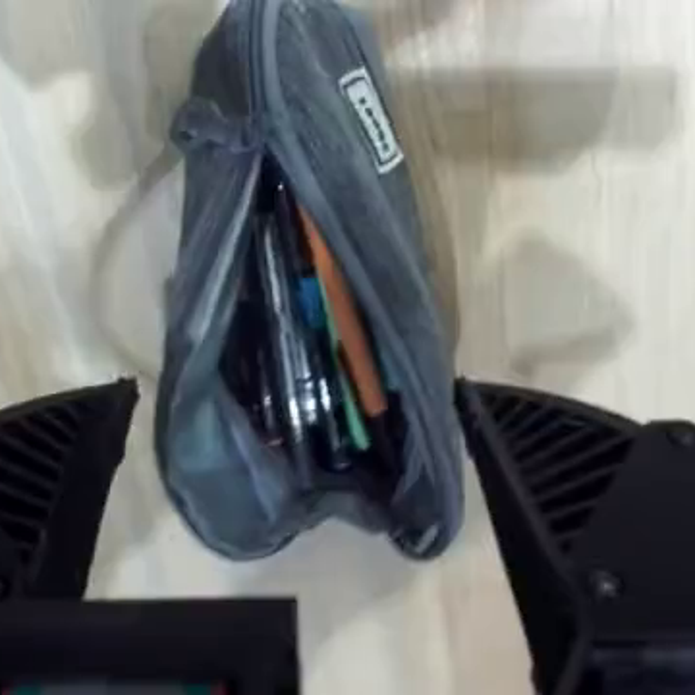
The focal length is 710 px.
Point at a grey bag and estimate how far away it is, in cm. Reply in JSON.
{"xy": [286, 107], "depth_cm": 21.8}
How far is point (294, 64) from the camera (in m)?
0.226
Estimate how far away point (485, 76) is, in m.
0.289
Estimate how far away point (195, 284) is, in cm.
24.2
